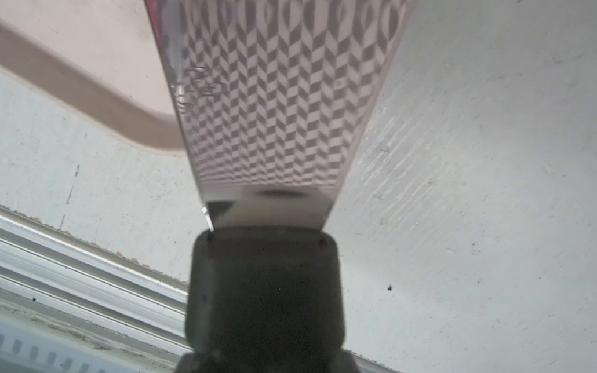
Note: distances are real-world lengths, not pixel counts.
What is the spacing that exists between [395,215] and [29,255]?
0.597 feet

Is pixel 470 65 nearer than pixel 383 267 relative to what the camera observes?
Yes

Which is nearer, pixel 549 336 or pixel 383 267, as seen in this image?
pixel 383 267

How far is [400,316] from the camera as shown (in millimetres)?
226

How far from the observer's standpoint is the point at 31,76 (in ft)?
0.404

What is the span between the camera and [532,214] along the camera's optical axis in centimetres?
18.3

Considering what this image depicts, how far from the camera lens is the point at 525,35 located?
13.3 centimetres

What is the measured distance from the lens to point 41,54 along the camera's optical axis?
0.121 metres

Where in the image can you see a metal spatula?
(279, 69)

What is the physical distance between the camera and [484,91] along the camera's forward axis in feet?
0.474

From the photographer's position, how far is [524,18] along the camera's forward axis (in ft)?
0.424

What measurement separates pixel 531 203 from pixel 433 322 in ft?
0.270

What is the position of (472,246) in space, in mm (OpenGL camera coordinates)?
(74, -23, -194)

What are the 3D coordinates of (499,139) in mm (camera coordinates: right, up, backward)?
(71, 17, -158)

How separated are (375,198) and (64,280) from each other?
6.55 inches

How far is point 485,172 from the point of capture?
168 mm

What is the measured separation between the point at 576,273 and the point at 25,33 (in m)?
0.250

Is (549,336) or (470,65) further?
(549,336)
